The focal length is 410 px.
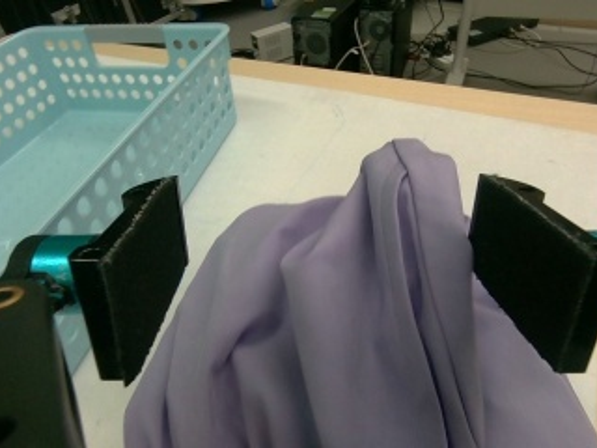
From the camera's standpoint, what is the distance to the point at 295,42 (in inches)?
62.26

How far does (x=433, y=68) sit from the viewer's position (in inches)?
72.36

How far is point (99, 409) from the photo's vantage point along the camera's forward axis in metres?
0.198

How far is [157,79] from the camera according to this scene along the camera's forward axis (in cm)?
37.4

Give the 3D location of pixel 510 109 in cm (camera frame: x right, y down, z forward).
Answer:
(19.5, -10.6, 37.3)

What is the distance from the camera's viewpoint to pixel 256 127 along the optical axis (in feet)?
1.201

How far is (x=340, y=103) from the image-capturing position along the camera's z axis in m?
0.383

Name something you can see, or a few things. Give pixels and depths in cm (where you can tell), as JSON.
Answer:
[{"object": "cloth", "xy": [338, 316]}, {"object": "basket", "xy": [40, 112], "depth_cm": 39.0}]

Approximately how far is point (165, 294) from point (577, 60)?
2.188m

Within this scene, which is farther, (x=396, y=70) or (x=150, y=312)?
(x=396, y=70)

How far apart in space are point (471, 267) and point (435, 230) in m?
0.013

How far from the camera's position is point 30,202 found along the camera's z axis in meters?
0.319

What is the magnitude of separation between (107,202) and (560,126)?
366mm

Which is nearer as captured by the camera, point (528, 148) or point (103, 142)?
point (528, 148)

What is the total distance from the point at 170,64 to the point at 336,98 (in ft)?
0.510

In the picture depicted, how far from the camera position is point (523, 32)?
2.001 metres

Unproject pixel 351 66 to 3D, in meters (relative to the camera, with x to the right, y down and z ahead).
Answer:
(0.217, -0.647, 1.662)
